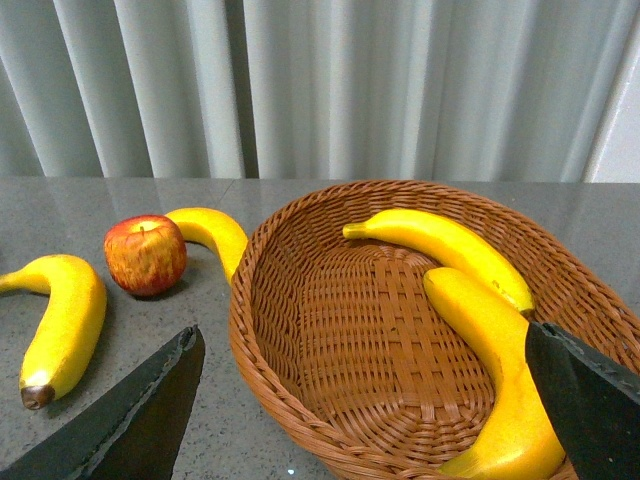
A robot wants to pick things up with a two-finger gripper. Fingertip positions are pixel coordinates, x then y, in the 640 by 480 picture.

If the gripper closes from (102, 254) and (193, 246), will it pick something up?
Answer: Yes

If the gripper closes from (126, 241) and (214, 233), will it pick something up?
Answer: No

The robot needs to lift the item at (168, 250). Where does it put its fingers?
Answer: [[95, 268], [197, 245]]

